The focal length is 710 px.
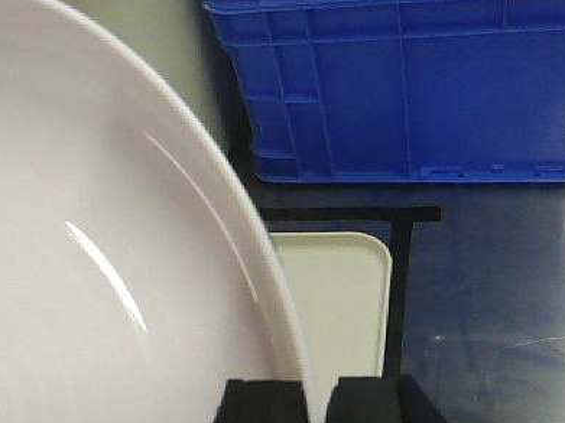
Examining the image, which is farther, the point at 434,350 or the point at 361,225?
the point at 361,225

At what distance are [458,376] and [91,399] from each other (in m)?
0.319

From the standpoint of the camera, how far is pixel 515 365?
0.437 metres

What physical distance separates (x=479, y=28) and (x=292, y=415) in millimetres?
428

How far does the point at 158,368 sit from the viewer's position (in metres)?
0.164

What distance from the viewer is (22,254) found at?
0.174 m

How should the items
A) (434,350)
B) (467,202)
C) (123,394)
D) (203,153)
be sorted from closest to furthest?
(203,153) → (123,394) → (434,350) → (467,202)

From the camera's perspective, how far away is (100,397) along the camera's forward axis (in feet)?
0.549

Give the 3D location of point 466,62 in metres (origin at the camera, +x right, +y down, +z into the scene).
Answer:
(0.129, -0.104, 0.501)

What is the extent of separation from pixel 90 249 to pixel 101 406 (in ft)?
0.121

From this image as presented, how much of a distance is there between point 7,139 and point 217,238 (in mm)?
59

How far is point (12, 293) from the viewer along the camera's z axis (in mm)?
175

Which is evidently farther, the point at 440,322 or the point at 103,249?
the point at 440,322

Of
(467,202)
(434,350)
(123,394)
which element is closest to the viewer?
(123,394)

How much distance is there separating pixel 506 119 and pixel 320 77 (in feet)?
0.465

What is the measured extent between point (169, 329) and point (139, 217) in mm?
26

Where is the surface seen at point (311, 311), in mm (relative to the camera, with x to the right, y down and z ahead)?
(20, 70, 500)

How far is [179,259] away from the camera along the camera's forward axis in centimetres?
15.8

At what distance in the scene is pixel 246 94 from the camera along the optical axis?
0.567 m

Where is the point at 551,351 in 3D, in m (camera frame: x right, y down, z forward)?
(0.169, 0.088, 0.439)

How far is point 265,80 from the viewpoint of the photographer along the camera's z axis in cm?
55.2

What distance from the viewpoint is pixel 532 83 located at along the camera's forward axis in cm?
50.1
